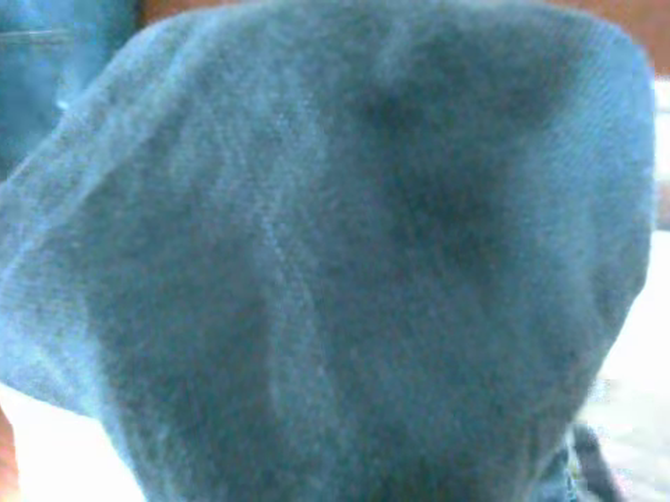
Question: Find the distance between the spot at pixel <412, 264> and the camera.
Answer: 64 millimetres from the camera.

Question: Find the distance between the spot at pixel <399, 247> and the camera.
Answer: 64 millimetres from the camera.

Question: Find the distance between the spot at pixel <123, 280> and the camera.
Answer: 65 millimetres from the camera.

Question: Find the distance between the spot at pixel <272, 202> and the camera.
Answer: 65 millimetres from the camera.

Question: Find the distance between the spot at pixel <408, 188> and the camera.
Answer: 65 millimetres from the camera.

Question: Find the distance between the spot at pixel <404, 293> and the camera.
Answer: 63 millimetres from the camera.

